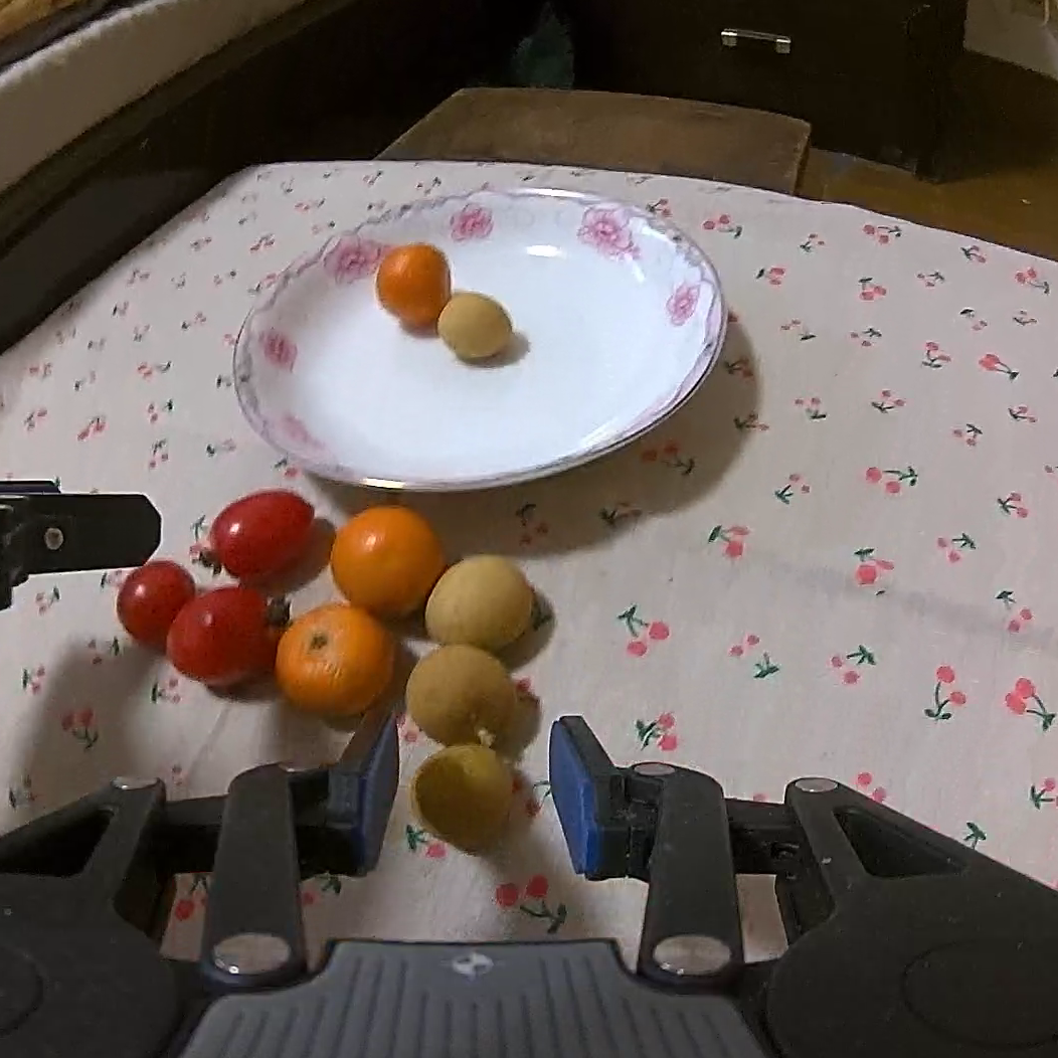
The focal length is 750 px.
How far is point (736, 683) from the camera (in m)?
0.20
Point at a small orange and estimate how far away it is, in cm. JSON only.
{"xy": [411, 285], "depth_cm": 28.9}
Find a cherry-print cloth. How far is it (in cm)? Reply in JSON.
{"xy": [915, 421], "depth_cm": 24.3}
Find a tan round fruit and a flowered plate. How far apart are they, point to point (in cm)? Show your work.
Tan round fruit: pixel (474, 326), depth ≈ 27.6 cm
Flowered plate: pixel (303, 437), depth ≈ 25.7 cm
Gap in the image plane ≈ 7.6 cm
Depth gap = 27.6 − 25.7 = 1.9 cm
Straight-line distance = √(gap in the image plane² + depth gap²) = √(7.6² + 1.9²) = 7.8 cm
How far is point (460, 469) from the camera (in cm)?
25.6
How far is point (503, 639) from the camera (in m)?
0.21
